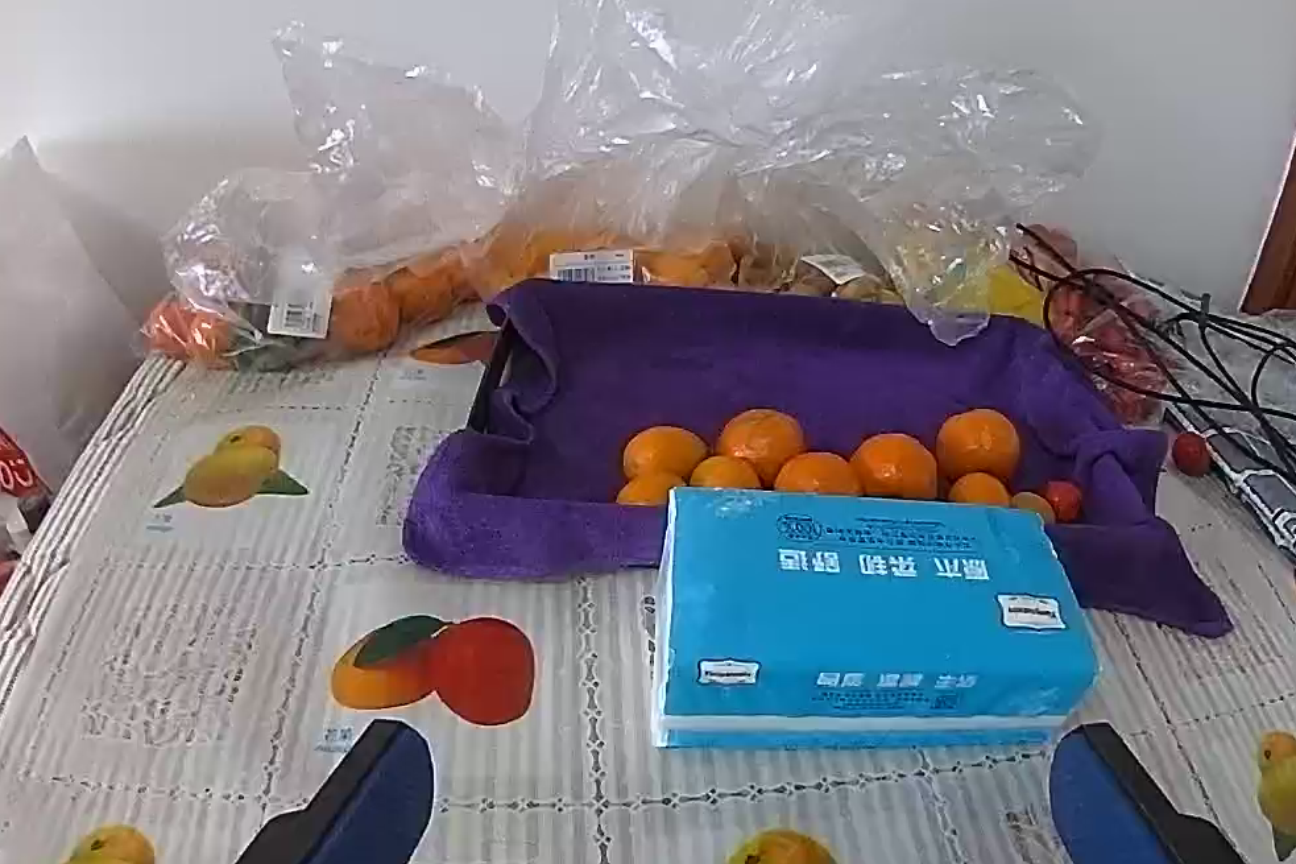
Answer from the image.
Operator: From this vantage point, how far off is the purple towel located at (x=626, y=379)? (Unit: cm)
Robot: 46.0
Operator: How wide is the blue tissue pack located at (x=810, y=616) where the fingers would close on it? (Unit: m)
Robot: 0.093
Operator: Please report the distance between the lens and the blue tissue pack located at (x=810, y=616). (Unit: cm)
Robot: 26.5
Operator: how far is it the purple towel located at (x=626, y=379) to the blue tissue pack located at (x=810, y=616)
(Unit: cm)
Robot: 24.0
